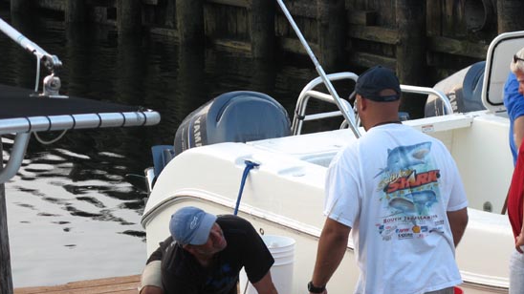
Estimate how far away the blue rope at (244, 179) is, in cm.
1149.3
